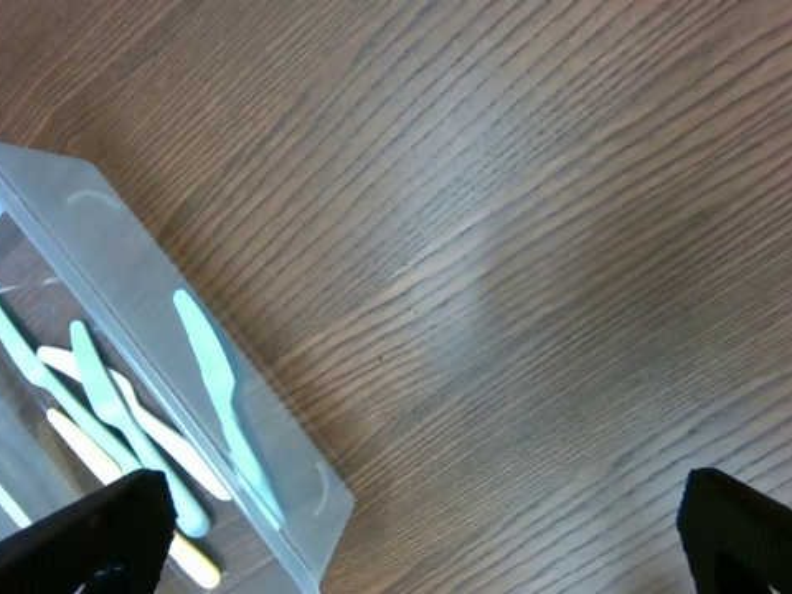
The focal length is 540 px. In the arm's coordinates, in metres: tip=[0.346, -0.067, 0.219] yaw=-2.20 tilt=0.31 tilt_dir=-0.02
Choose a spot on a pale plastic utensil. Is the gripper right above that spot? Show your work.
Pale plastic utensil: pixel (58, 357)
Going straight down, the gripper lands at: (491, 288)
Gap right in the picture ~ -0.304 m
Gap up in the picture ~ -0.060 m
Picture right, in the arm's axes = (cos(yaw), sin(yaw)) = (cos(-2.20), sin(-2.20)) = (-0.589, -0.808)
Picture up, in the arm's axes = (-sin(yaw), cos(yaw)) = (0.808, -0.589)
Move = gap right * picture right + gap up * picture up = -0.304 * (-0.589, -0.808) + (-0.060) * (0.808, -0.589) = (0.131, 0.281) m
Goal = tip + move = (0.346, -0.067) + (0.131, 0.281) = (0.477, 0.214) m
Length of the move = sqrt(0.131**2 + 0.281**2) = 0.310 m
Lined up (within 0.02 m)? 0.310 >= 0.02, so no
